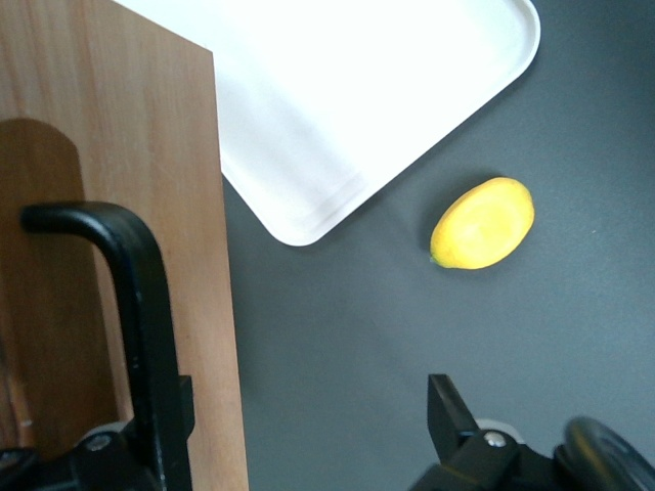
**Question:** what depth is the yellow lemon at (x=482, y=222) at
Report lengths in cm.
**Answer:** 29 centimetres.

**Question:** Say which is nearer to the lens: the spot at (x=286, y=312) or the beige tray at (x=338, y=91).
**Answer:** The beige tray at (x=338, y=91).

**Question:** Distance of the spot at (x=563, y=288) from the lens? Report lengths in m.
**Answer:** 0.32 metres.

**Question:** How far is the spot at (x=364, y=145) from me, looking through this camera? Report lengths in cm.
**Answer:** 33 centimetres.

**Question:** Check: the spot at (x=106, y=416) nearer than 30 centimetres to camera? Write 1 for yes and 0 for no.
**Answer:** 1

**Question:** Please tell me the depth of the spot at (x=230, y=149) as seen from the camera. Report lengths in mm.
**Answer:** 365 millimetres.

